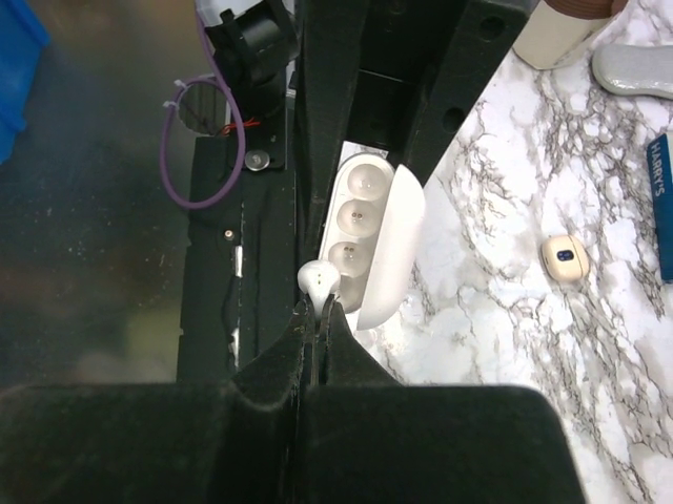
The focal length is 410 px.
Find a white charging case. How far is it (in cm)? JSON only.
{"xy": [376, 205], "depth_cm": 16.2}
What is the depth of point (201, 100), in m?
0.535
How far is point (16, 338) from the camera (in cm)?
42.9
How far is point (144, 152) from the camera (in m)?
0.507
